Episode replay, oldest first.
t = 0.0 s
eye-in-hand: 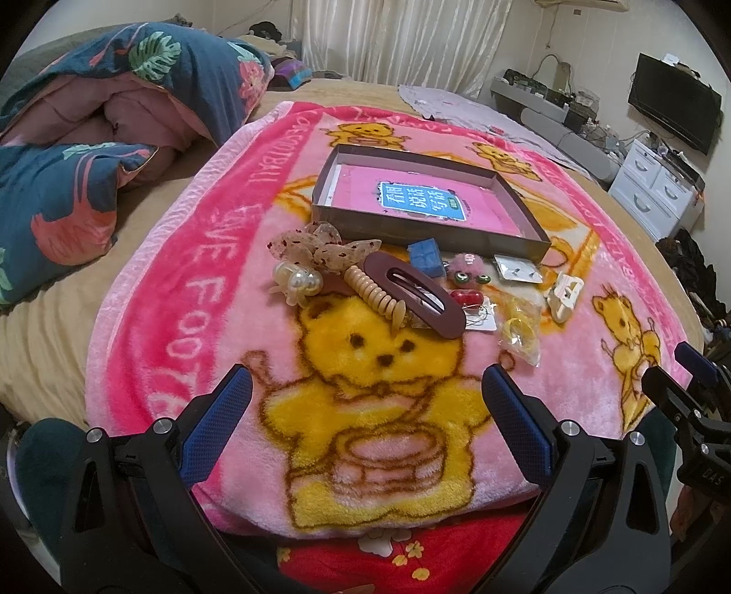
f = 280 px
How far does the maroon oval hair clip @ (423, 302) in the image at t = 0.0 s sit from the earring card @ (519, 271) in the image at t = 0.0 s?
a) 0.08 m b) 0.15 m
b)

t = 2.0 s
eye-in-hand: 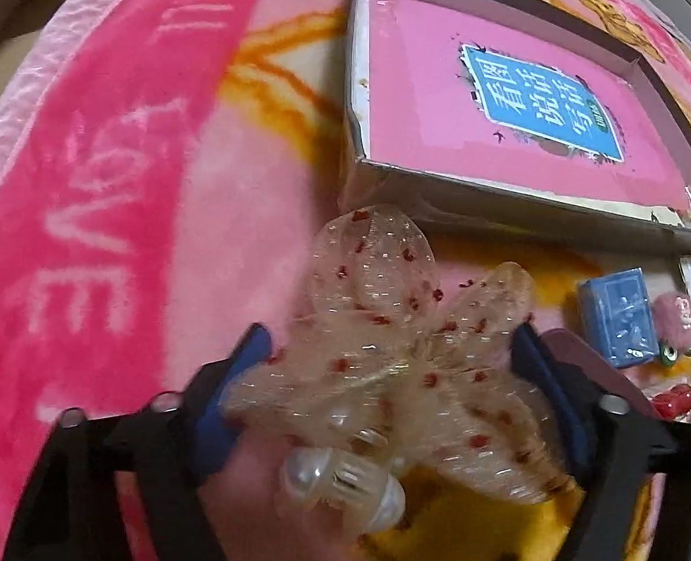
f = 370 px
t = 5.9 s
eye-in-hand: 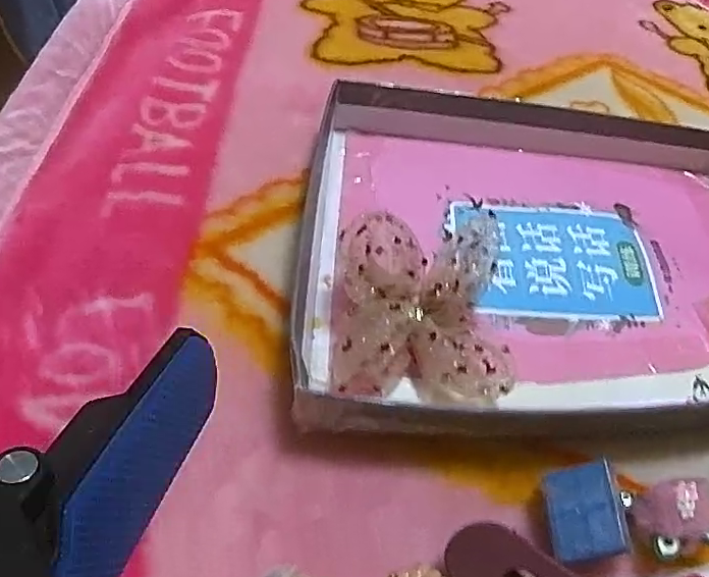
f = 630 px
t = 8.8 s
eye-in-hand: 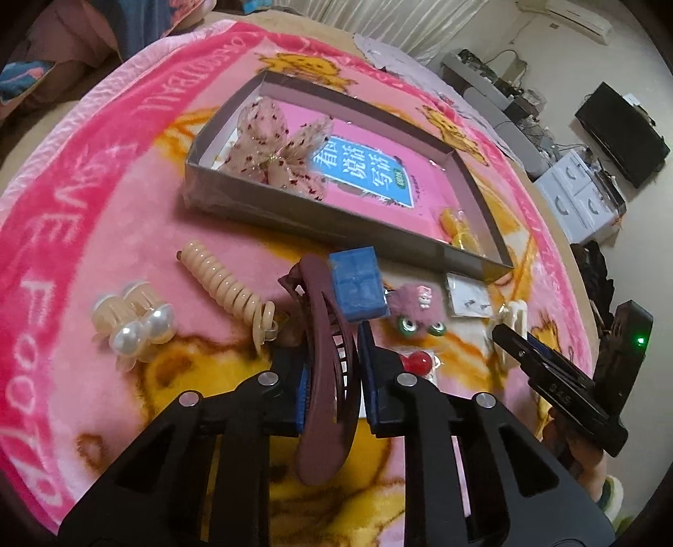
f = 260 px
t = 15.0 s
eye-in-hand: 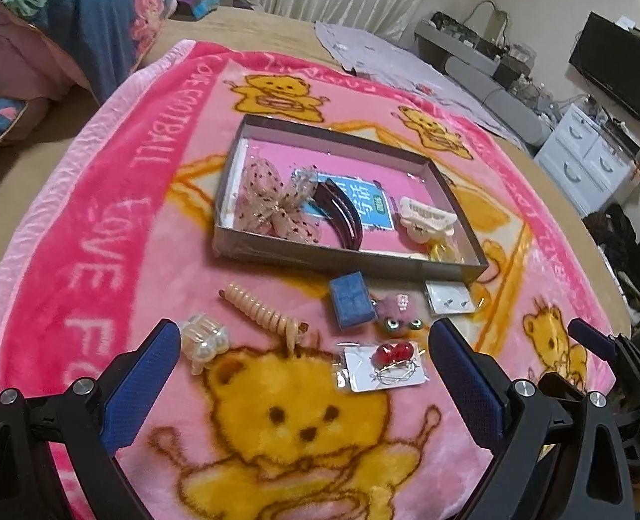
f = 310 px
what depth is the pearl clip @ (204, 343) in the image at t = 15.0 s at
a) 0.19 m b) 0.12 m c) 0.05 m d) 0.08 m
a)

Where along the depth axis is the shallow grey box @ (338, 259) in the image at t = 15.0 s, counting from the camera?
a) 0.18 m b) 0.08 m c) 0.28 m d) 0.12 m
c)

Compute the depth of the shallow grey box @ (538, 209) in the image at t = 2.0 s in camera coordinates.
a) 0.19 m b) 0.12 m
b)

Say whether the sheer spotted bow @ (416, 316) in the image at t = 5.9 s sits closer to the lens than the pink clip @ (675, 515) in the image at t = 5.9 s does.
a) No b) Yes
a)

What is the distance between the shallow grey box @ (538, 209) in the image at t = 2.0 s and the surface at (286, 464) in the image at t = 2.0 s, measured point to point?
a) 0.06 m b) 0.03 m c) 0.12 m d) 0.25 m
c)

